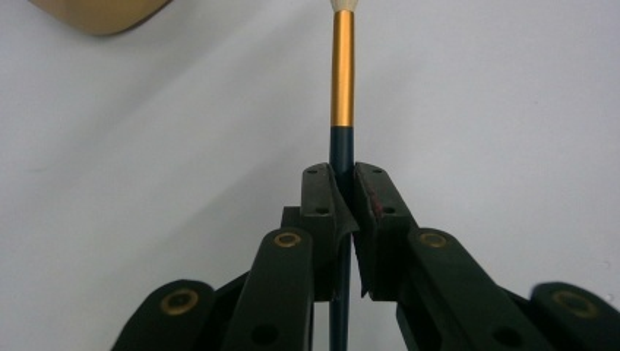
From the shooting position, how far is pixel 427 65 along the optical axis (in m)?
0.159

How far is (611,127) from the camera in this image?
0.161 metres

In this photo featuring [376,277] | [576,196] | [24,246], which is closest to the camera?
[376,277]

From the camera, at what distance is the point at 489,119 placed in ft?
0.517

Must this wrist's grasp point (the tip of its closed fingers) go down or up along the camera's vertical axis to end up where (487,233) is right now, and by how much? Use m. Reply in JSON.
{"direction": "down", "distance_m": 0.021}

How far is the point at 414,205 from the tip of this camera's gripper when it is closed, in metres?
0.055

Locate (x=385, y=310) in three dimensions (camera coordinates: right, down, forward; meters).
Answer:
(0.034, 0.061, 0.141)

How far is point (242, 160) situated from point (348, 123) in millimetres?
72

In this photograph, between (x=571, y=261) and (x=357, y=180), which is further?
(x=571, y=261)

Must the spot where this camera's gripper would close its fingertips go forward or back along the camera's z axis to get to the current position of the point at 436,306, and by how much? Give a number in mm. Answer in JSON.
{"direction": "back", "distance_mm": 58}

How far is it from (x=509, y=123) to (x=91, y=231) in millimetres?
204

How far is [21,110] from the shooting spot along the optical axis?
0.144 m

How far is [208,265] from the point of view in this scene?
14.0cm

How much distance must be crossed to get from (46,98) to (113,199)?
2.29 inches

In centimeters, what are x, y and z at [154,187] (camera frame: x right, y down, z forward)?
(-7.0, 0.6, 14.3)

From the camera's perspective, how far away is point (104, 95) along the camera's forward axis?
0.147m

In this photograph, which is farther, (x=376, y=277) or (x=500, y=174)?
(x=500, y=174)

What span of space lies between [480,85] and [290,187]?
10.9 centimetres

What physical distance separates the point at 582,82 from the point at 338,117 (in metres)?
0.157

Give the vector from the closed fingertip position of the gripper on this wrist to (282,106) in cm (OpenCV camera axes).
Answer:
(-2.3, -4.0, 3.9)

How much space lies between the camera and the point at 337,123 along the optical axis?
3.52 inches

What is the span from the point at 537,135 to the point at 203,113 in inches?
6.50

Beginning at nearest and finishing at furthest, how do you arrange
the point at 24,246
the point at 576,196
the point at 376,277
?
the point at 376,277 → the point at 24,246 → the point at 576,196

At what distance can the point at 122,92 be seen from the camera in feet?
0.485

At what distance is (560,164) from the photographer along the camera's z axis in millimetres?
157

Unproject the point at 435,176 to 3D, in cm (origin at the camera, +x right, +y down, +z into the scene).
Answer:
(6.1, 0.1, 15.2)

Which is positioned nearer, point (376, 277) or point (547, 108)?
point (376, 277)
